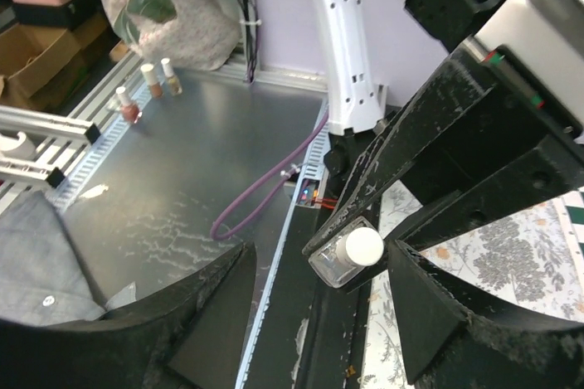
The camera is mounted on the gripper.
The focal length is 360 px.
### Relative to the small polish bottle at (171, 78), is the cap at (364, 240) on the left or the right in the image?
right

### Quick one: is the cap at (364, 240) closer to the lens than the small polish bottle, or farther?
closer

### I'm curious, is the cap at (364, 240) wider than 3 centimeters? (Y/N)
N.

